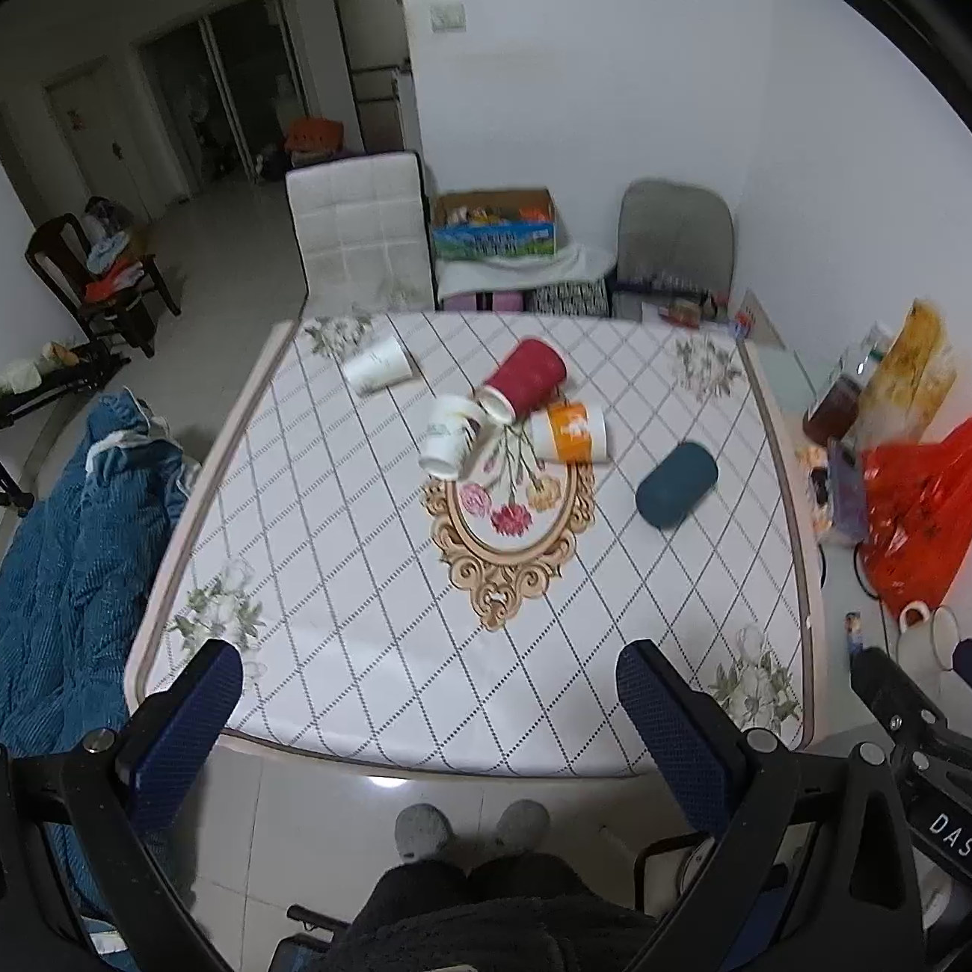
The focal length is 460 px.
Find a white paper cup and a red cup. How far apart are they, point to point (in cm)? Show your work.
White paper cup: at (377, 365), depth ≈ 64.3 cm
Red cup: at (525, 376), depth ≈ 57.2 cm
Gap in the image plane ≈ 20.4 cm
Depth gap = 64.3 - 57.2 = 7.1 cm
Distance = sqrt(gap in the image plane^2 + depth gap^2) = sqrt(20.4^2 + 7.1^2) = 21.6 cm
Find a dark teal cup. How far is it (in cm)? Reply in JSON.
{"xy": [678, 484], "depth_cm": 47.4}
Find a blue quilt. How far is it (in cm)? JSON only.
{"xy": [72, 554], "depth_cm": 94.2}
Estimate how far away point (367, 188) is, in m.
1.09
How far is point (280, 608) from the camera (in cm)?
51.1
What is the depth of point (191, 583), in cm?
54.1
